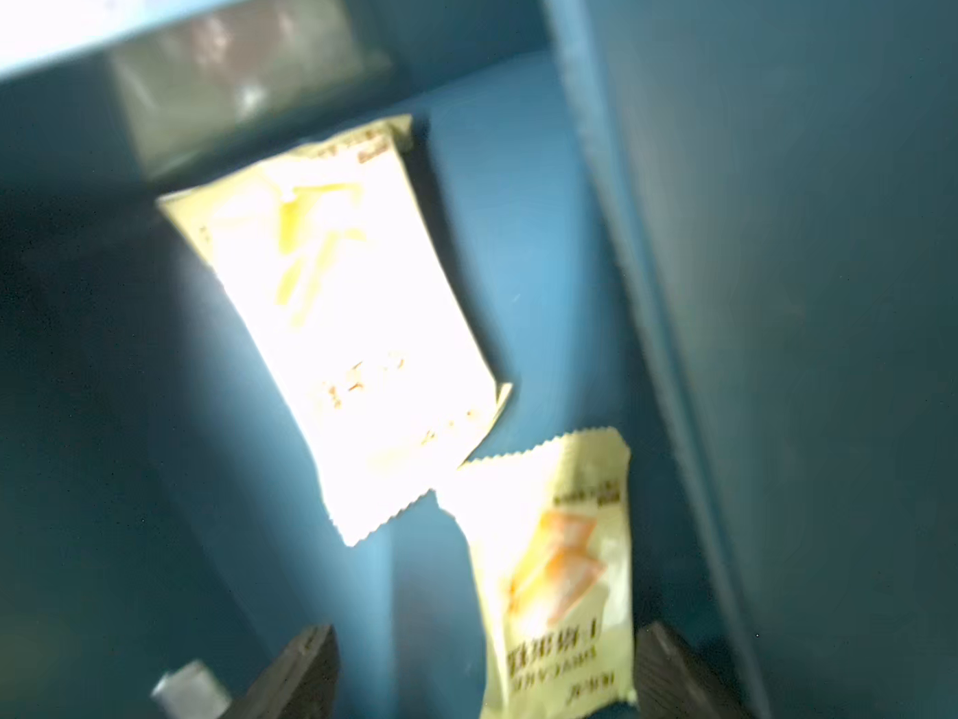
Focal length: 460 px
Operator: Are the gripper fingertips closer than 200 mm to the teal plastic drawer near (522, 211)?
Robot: Yes
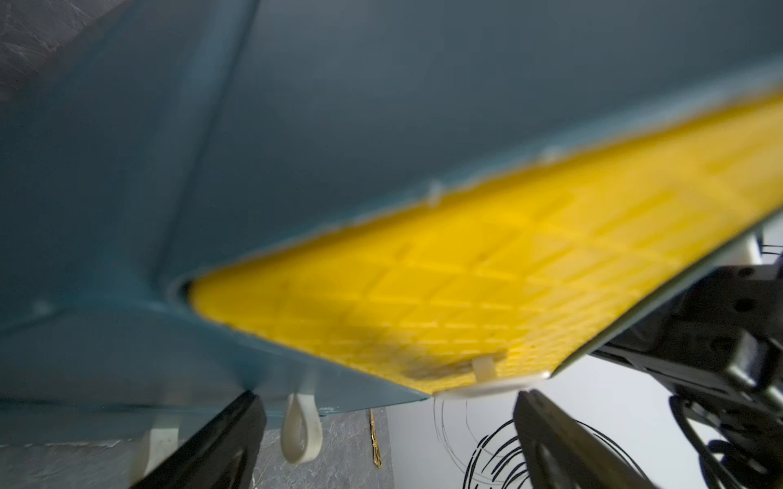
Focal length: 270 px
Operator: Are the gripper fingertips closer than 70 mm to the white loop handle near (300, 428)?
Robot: Yes
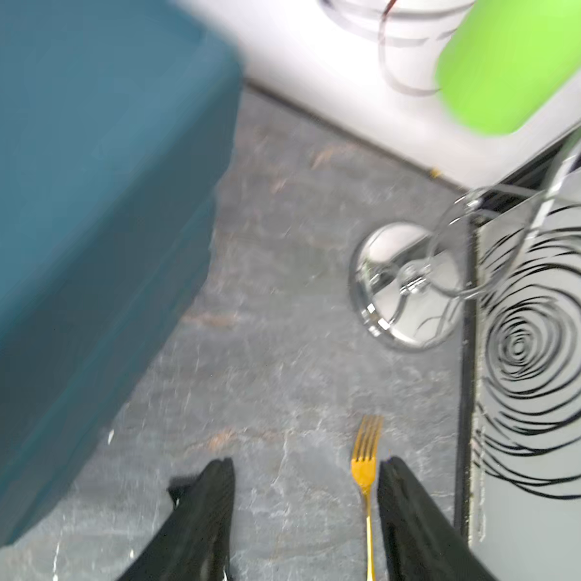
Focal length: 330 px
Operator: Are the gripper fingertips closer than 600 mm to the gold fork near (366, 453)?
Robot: Yes
